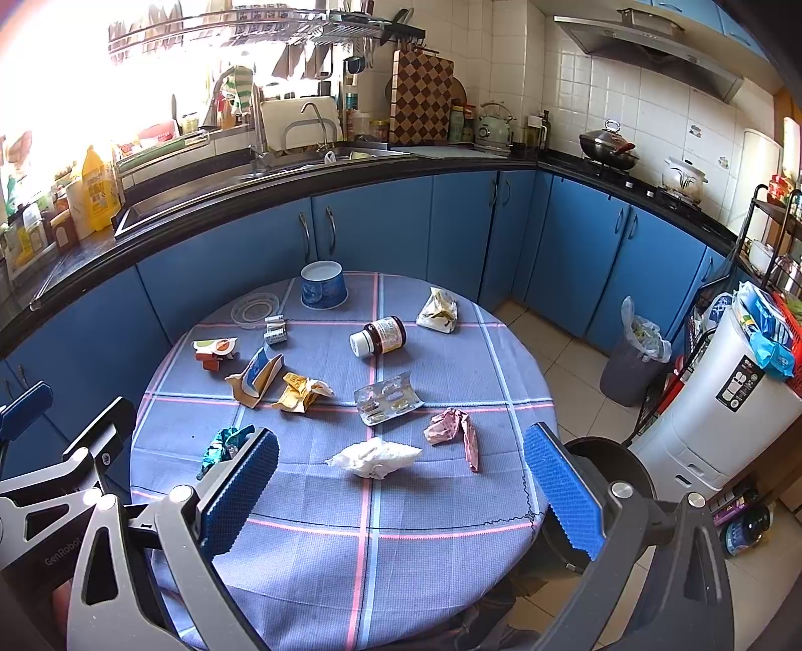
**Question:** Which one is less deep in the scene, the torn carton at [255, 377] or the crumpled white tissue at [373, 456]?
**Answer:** The crumpled white tissue is the nearer one.

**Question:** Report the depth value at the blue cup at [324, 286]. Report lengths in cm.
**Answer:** Maybe 48.0 centimeters.

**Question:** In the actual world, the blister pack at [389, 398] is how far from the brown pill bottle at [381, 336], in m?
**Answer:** My estimate is 0.084 meters.

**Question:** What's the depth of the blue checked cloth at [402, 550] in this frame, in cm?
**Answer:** 23.3 centimeters from the camera.

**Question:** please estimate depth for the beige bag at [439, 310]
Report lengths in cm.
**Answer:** 45.9 centimeters.

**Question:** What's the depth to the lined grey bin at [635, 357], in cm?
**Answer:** That's 93.8 centimeters.

